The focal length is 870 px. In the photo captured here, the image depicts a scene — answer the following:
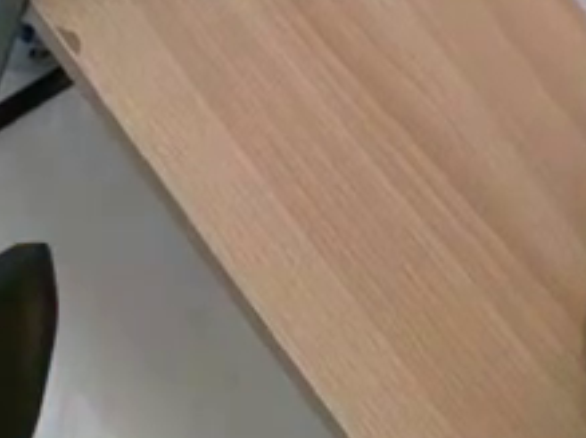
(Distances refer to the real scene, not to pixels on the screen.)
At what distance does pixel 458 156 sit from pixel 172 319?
16.4cm

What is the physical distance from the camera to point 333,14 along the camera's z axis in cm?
30.2

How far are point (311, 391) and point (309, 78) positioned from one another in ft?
0.335

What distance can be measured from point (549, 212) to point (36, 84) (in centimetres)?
23.6

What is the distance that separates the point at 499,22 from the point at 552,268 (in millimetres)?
97

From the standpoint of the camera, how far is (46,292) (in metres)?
0.105

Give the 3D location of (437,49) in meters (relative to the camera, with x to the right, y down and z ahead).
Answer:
(0.053, -0.063, 0.319)

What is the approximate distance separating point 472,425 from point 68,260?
7.71 inches

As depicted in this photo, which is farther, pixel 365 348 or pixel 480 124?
pixel 480 124

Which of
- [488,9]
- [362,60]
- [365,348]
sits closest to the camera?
[365,348]

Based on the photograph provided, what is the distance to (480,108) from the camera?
321mm

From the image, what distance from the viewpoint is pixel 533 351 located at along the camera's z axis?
30.6 centimetres

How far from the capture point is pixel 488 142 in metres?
0.319

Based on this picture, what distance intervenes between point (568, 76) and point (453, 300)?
4.35 inches

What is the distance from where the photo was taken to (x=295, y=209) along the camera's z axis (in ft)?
0.917

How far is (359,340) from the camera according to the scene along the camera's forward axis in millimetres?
279

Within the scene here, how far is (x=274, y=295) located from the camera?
270 mm

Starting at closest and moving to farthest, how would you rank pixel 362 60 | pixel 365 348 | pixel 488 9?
pixel 365 348 → pixel 362 60 → pixel 488 9

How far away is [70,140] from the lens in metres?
0.405

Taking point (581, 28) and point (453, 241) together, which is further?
point (581, 28)

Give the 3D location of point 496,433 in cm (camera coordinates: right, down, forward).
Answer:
(6.6, 7.0, 29.2)

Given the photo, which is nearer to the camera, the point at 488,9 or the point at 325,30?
the point at 325,30

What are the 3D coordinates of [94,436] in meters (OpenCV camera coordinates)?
(-0.085, 0.093, 0.381)
